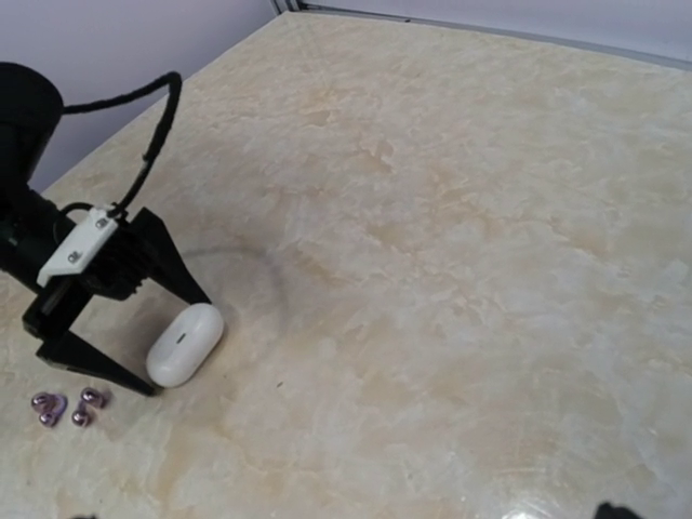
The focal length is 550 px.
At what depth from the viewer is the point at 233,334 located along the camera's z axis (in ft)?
1.282

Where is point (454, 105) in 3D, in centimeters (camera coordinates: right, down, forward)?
(10.3, -14.0, 48.5)

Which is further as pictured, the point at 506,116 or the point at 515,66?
the point at 515,66

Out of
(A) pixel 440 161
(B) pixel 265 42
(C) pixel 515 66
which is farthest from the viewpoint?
(B) pixel 265 42

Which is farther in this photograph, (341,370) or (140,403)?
(140,403)

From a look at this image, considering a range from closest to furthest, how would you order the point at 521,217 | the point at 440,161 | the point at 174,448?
the point at 174,448
the point at 521,217
the point at 440,161

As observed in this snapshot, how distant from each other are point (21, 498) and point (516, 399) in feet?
1.156

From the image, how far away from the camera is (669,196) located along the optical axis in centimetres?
33.0

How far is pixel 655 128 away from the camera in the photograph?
37.5 cm

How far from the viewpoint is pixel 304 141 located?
53.6cm

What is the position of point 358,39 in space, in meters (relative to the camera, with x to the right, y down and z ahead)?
(0.022, -0.274, 0.659)

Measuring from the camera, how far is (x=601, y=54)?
45.9 centimetres

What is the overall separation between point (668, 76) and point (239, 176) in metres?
0.401

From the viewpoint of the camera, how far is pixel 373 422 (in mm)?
303

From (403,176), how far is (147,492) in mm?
300

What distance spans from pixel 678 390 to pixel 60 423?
0.420 metres

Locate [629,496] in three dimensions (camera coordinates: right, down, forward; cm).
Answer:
(13.3, 10.9, 22.6)

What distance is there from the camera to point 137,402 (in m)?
0.380

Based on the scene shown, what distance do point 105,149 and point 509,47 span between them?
0.543m

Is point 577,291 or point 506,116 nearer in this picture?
point 577,291

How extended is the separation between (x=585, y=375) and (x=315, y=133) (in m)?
0.357

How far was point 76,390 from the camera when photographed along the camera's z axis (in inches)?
16.23

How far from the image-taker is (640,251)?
311 mm
